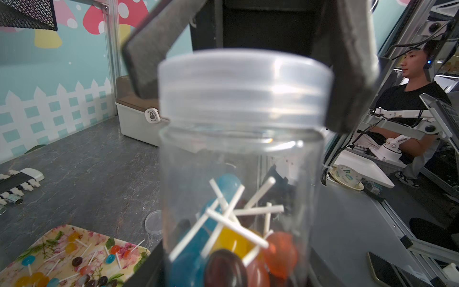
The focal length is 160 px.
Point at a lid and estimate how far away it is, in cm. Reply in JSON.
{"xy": [153, 220], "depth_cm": 40.2}
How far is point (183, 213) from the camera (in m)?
0.060
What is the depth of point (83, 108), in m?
0.649
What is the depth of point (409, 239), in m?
0.531
